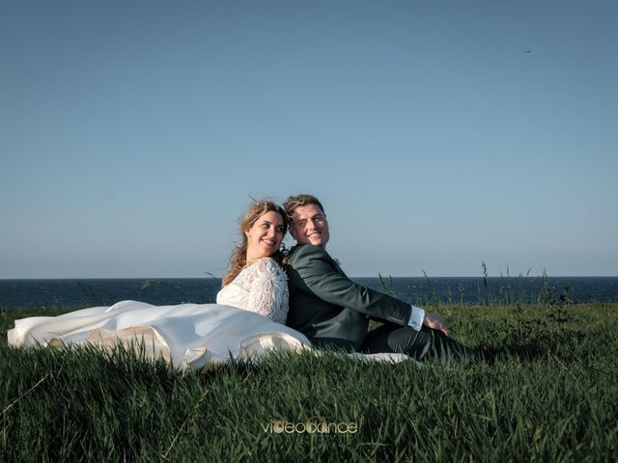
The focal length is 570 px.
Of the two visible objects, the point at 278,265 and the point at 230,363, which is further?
the point at 278,265

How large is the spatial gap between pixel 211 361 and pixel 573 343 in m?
4.29

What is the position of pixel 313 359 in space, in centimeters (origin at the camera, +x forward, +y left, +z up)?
(412, -3, -93)

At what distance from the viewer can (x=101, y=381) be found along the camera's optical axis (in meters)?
3.59

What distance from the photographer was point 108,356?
157 inches

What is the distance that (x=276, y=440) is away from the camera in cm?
238

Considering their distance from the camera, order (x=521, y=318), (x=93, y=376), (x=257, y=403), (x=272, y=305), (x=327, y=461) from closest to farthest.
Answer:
1. (x=327, y=461)
2. (x=257, y=403)
3. (x=93, y=376)
4. (x=272, y=305)
5. (x=521, y=318)

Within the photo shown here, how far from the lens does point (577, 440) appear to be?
2.38 m

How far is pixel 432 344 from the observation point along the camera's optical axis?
17.3 feet

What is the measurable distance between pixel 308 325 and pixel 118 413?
8.26 feet

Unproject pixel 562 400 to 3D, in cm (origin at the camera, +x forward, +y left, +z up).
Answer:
(298, -133, -89)

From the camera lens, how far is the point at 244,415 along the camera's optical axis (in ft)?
9.12

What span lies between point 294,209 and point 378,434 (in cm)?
351

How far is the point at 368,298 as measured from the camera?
5121 mm

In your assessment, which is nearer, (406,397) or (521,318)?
(406,397)

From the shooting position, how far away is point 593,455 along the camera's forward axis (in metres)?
2.07

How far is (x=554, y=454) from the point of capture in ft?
6.79

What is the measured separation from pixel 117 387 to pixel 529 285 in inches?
336

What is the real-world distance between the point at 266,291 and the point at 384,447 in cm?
294

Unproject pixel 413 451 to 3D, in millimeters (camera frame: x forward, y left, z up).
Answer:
(2393, -441, -929)

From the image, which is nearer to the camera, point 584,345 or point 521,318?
point 584,345

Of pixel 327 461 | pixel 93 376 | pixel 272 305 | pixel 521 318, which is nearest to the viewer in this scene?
pixel 327 461

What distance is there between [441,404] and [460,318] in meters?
6.22
